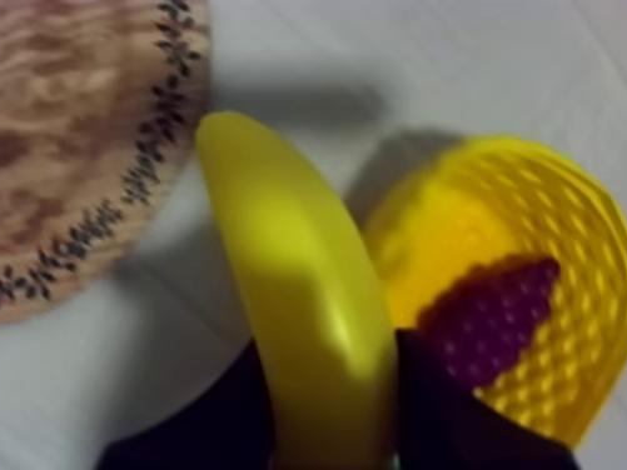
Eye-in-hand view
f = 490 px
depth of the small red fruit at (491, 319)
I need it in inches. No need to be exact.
about 11 inches
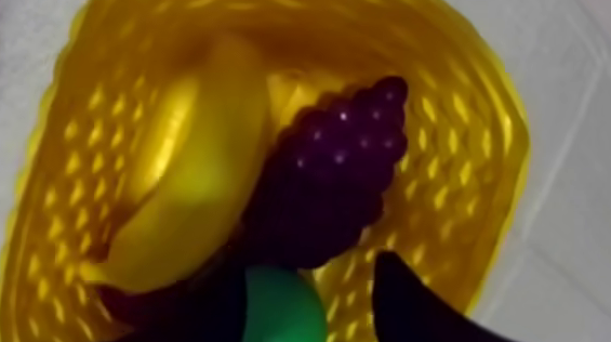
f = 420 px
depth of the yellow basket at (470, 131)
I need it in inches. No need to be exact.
about 7 inches
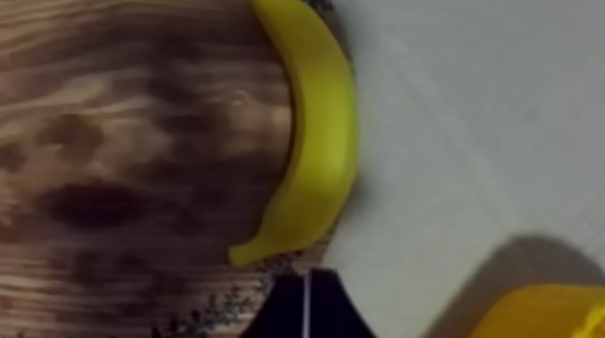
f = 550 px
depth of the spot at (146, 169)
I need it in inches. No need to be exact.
about 11 inches
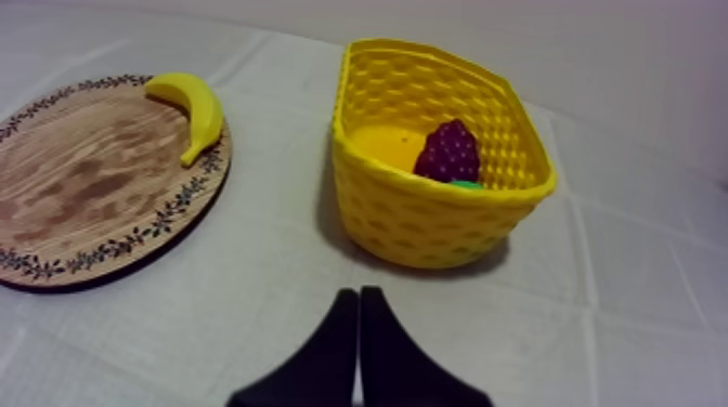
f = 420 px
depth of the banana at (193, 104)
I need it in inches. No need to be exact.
about 15 inches
